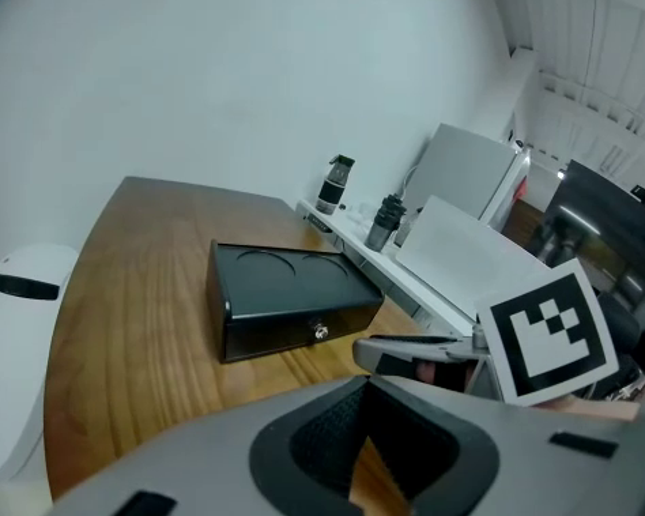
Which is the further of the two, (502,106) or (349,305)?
(502,106)

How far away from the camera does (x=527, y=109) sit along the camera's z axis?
1.206 meters

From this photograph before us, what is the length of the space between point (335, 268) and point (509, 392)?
0.303 metres

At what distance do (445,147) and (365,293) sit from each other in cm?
110.7

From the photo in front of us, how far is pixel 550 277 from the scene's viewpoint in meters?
0.066

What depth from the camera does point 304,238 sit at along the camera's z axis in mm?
615

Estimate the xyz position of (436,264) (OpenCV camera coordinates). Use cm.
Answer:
(33.1, 1.7, 54.4)

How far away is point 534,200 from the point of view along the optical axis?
2.941m

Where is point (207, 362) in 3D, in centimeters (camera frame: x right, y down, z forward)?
(-13.1, 11.1, 20.3)

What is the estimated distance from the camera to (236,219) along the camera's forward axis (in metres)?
0.551

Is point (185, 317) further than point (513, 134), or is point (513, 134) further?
point (513, 134)

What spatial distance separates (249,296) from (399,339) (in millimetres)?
161

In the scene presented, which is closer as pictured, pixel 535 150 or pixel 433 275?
pixel 433 275

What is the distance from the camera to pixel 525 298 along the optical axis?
7.3 cm

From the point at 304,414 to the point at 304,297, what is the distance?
0.193 meters

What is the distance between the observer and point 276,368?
0.228 m

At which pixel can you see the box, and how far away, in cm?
[285,289], 25.5 cm

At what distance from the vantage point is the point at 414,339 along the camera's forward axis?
165mm
